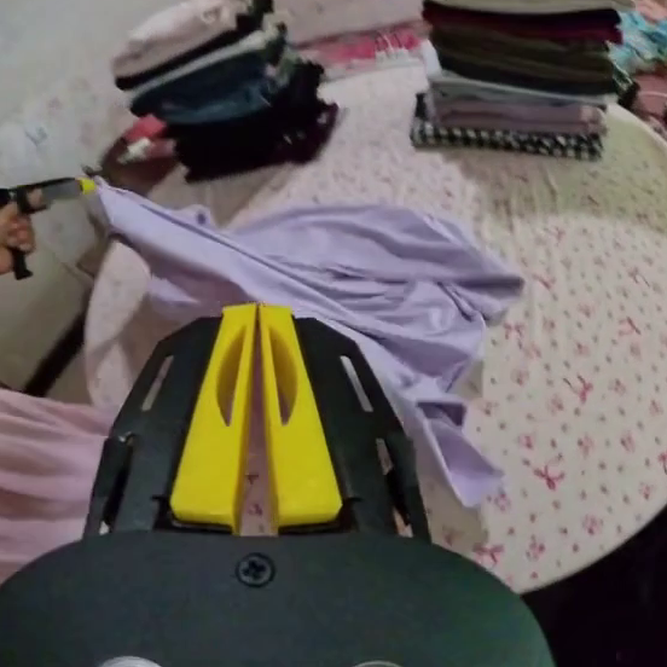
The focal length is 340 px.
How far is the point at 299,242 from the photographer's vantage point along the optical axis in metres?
0.621

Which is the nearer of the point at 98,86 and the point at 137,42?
the point at 137,42

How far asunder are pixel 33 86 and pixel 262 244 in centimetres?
221.0

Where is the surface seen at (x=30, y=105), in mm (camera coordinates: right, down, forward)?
(-1791, -1426, 1214)

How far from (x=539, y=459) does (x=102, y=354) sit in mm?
782

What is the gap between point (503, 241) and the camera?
50.8 centimetres

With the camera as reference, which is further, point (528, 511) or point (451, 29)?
point (451, 29)

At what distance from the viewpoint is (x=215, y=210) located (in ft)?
2.562

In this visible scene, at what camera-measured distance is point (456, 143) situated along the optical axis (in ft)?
2.209

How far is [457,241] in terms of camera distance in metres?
0.512

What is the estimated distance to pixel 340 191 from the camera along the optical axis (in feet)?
2.252

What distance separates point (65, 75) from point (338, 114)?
201.9cm

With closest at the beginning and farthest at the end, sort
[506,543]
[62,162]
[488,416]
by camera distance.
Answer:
1. [506,543]
2. [488,416]
3. [62,162]

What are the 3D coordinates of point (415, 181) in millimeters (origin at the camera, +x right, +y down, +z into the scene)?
(175, -298, 645)

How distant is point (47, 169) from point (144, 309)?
1848mm

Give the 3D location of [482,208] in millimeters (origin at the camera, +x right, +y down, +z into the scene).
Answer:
(272, -211, 558)

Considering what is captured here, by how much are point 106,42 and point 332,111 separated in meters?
2.121

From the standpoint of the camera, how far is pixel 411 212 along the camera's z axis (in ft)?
1.806

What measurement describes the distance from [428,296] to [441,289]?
0.025 m

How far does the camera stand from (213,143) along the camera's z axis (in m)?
0.796

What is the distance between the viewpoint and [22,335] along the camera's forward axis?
1683 millimetres

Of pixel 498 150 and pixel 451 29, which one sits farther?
pixel 498 150

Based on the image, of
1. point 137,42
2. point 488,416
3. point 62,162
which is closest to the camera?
point 488,416
